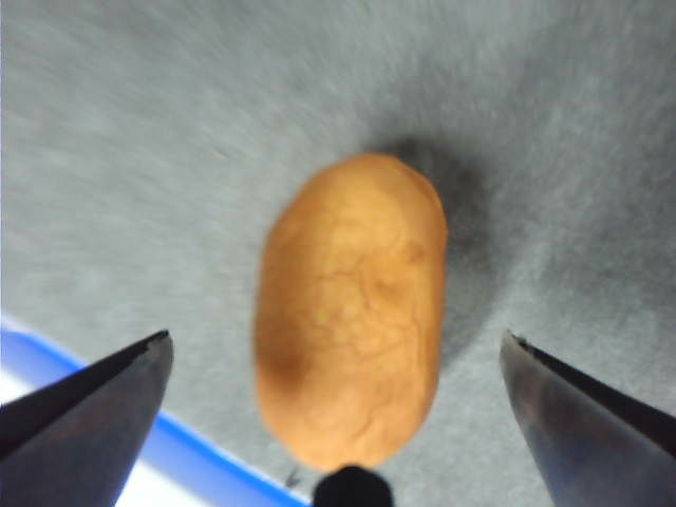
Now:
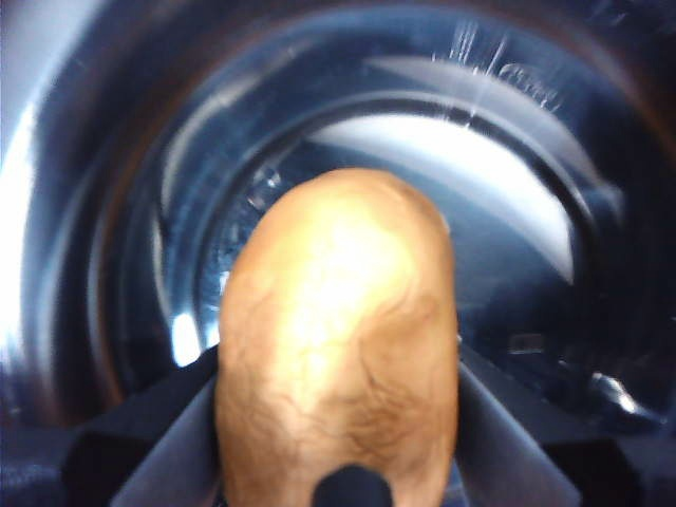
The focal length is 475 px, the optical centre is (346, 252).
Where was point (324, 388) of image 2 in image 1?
moved
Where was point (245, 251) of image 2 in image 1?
moved
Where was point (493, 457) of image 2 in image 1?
on the gripper
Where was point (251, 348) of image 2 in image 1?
moved
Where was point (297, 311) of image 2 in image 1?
moved
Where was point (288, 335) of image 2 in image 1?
moved
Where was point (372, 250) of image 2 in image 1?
moved
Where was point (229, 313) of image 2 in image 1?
moved
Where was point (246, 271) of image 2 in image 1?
moved
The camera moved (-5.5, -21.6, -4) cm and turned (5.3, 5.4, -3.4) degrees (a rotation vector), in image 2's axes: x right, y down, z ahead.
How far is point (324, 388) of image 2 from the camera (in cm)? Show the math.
Same point in image 1: it moved, so can't triangulate
Depth by eye ~ 8.1 cm
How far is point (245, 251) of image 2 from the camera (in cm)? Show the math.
Same point in image 1: it moved, so can't triangulate
Depth by eye ~ 10.0 cm
